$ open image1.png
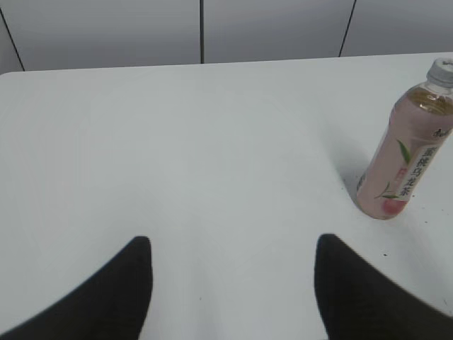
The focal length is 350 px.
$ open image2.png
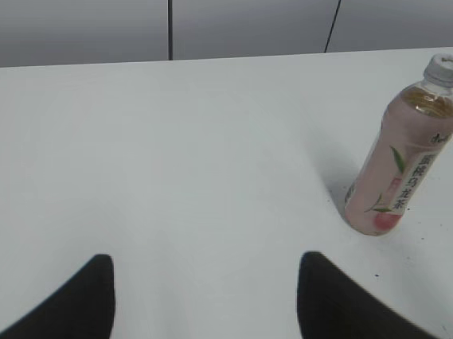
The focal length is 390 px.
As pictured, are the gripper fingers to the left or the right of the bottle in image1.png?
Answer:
Left
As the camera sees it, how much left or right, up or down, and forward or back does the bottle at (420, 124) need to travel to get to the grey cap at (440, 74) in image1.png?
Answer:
Right: 0.3 in, up: 1.8 in, back: 0.7 in
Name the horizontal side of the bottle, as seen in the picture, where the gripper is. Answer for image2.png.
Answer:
Left
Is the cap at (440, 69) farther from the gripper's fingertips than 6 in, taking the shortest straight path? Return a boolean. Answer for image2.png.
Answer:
True
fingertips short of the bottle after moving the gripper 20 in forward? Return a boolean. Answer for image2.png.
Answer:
False
